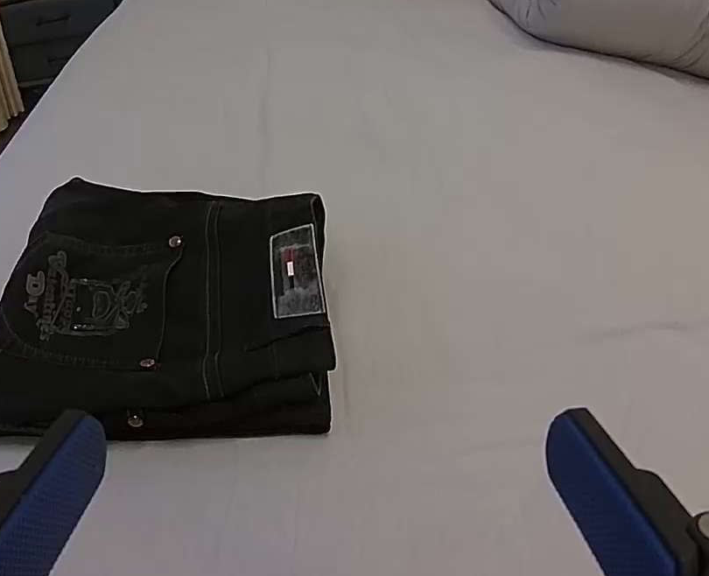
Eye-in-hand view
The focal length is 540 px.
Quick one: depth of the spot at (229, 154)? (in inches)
24.3
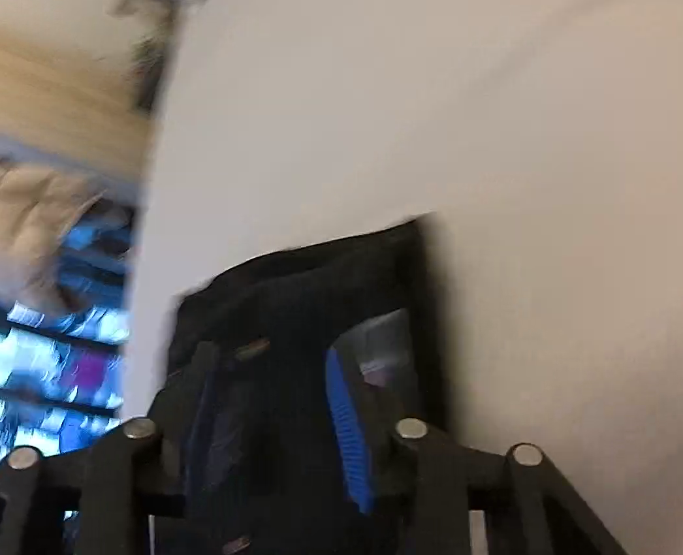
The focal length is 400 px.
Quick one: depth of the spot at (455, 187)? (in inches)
9.1
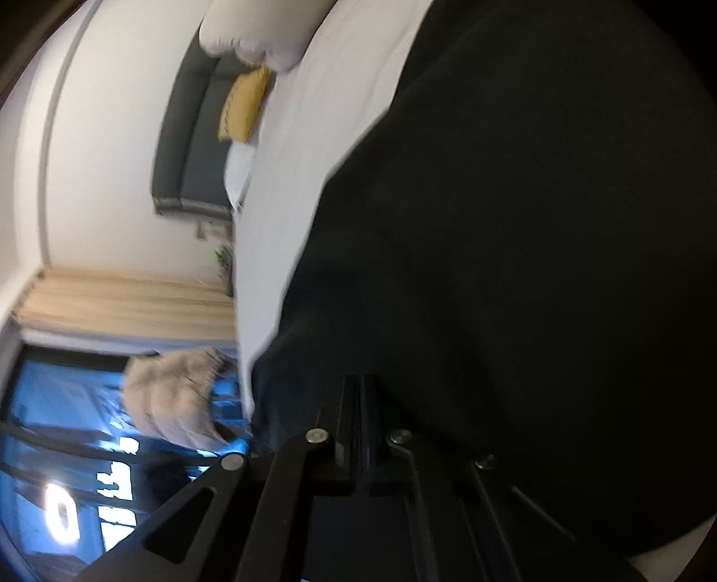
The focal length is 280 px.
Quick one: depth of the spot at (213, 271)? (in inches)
83.1
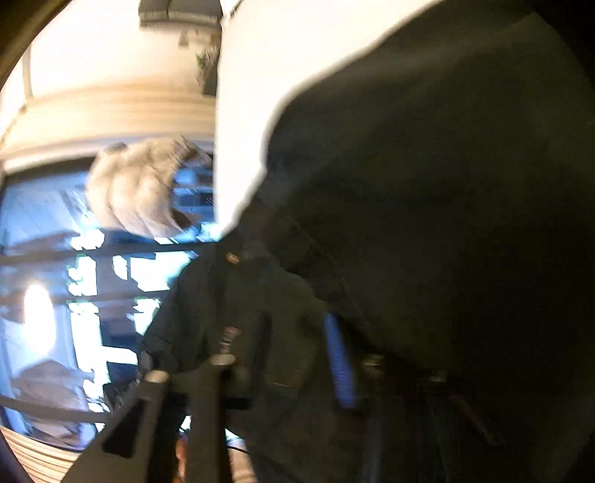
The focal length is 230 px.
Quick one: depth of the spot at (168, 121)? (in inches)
50.4
